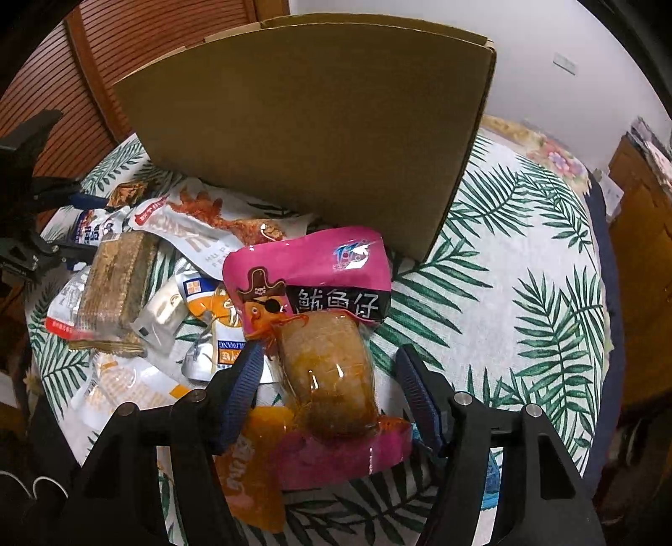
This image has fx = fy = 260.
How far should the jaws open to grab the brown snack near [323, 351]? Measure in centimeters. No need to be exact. Looks like 3 cm.
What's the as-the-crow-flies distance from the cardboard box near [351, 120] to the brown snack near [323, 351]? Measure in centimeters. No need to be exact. That's roughly 9 cm.
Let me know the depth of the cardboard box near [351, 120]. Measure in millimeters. About 92 mm from the camera.
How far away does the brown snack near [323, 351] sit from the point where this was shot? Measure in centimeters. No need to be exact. Close to 9 cm.
